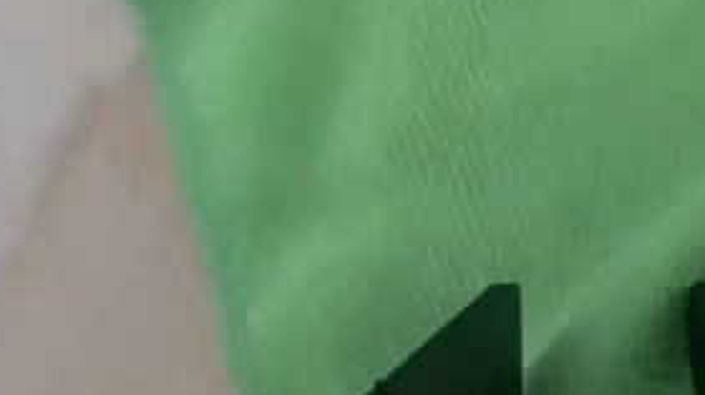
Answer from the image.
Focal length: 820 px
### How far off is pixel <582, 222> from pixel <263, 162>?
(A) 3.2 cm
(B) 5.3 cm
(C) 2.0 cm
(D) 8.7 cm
B

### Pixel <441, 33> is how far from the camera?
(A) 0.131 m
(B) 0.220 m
A

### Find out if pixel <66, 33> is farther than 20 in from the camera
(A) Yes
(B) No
B

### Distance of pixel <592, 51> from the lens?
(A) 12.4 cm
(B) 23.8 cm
A

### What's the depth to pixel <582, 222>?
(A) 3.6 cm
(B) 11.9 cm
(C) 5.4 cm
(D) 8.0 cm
B

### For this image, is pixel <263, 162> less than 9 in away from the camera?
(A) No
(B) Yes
B

